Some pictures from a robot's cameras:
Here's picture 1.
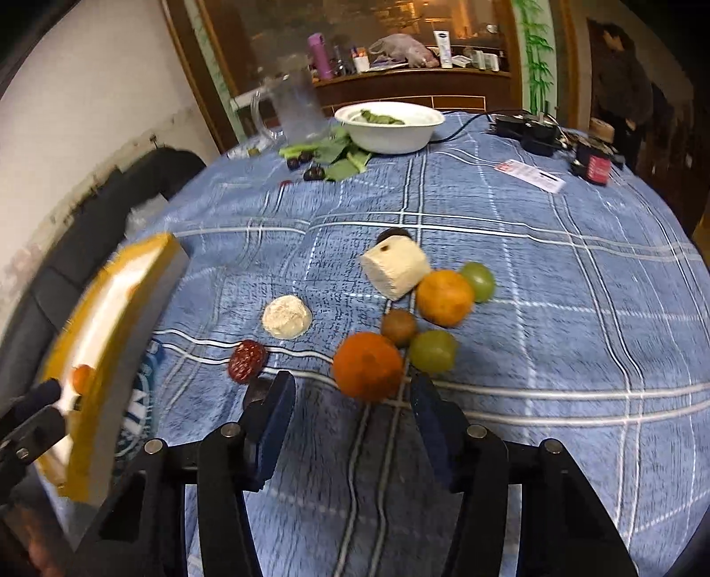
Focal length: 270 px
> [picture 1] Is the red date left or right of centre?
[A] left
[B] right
[A] left
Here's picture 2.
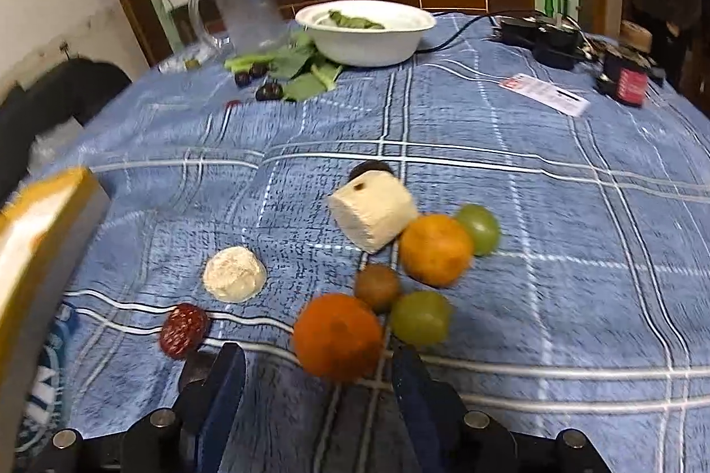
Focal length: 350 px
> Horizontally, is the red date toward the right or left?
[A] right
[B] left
[B] left
